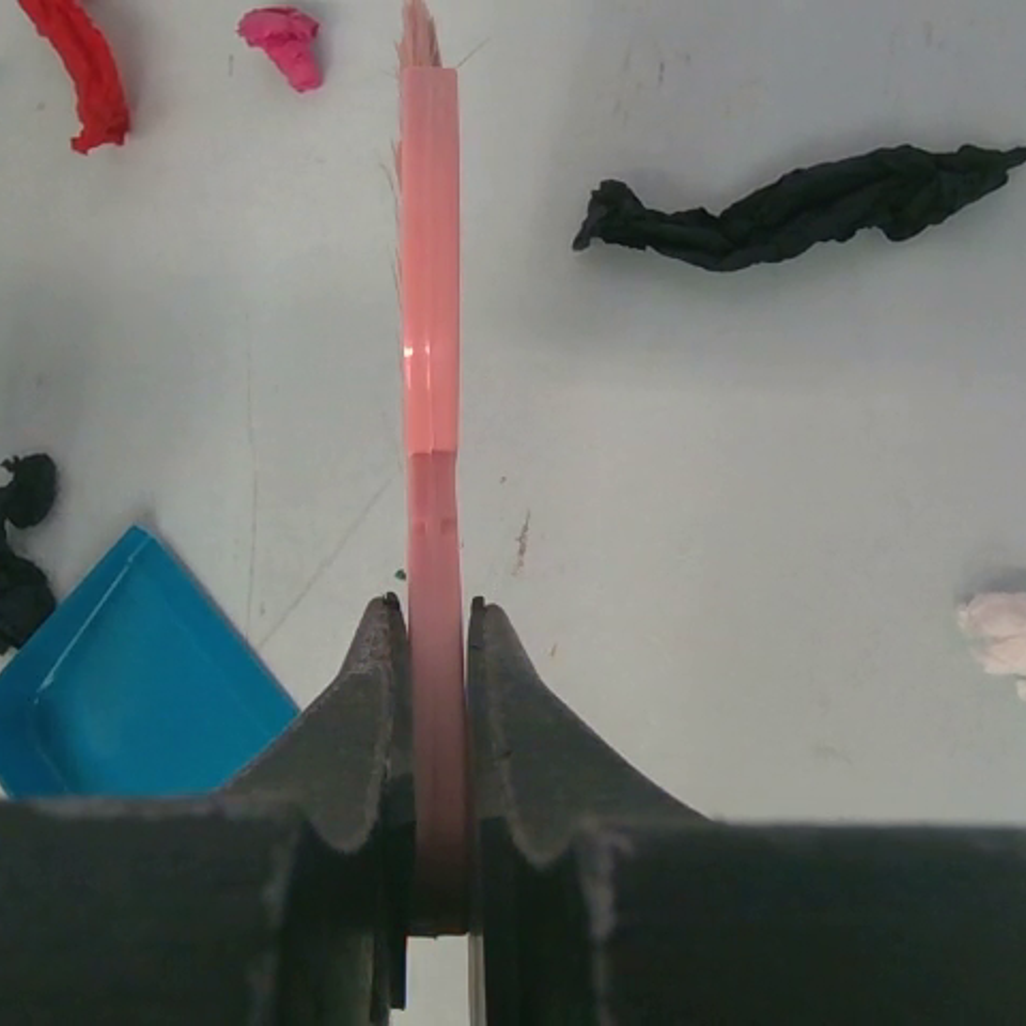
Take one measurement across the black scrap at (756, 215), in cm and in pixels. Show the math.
Physical size ≈ 13.7 cm
Edges: (578, 236), (999, 187)
Size in pixels = sqrt((999 - 578)^2 + (236 - 187)^2) = 424 px
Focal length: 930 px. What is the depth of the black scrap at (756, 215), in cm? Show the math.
Distance from the camera = focal length * physical size / size in pixels = 930 * 13.7 / 424 = 30.0 cm
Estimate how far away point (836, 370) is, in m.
0.310
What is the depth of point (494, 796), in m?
0.078
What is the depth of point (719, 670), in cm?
31.3
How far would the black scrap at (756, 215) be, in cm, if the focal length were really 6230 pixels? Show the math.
Distance from the camera = focal length * physical size / size in pixels = 6230 * 13.7 / 424 = 201.3 cm
